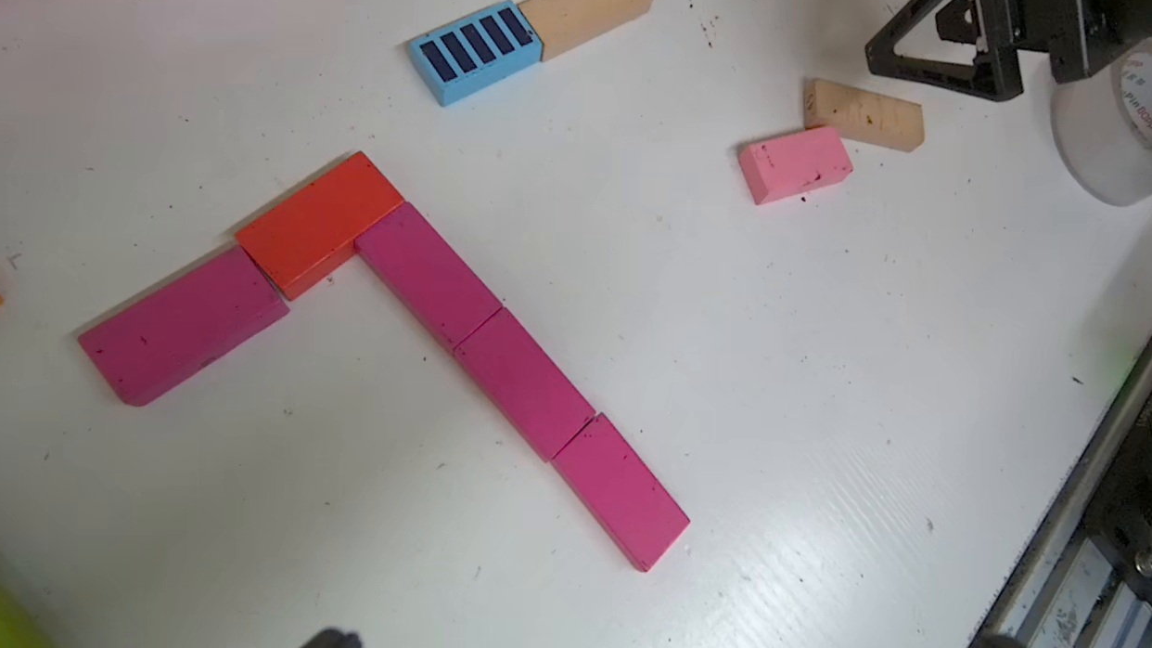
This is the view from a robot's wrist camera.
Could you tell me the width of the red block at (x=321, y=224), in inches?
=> 1.3
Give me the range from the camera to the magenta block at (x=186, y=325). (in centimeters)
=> 23.2
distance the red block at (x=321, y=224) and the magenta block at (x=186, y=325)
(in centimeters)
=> 5.8
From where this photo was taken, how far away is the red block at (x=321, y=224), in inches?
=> 10.0
